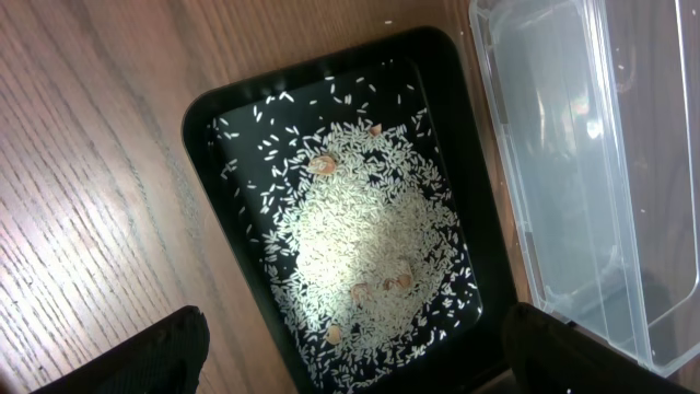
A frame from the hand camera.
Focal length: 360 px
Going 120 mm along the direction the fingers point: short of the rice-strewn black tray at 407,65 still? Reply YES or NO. YES
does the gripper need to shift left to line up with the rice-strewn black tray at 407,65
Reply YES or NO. NO
